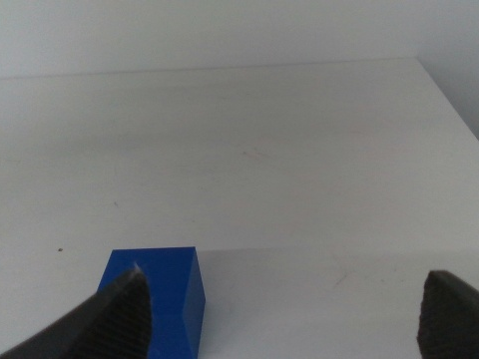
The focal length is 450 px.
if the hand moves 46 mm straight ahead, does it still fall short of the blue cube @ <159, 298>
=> yes
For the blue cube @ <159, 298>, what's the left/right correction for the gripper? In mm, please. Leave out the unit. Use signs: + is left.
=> 64
